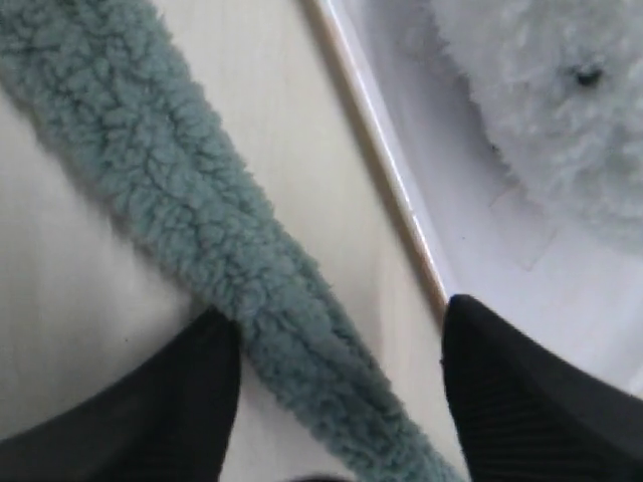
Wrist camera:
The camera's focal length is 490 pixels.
**how about the spot at pixel <172, 104>, is it farther than 0.2 m from the camera
Yes or no?**
no

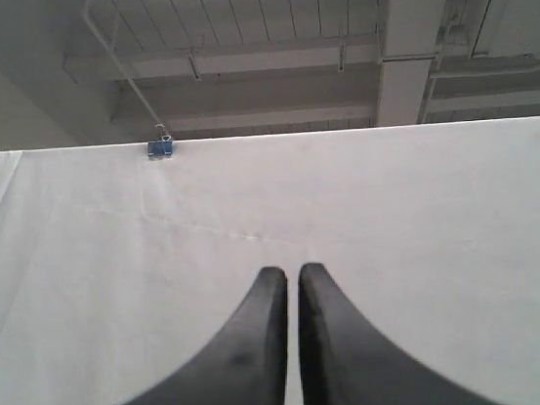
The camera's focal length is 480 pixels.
**how about the white curtain at <401, 197>, is it farther than 2 m from the camera
Yes or no?**
no

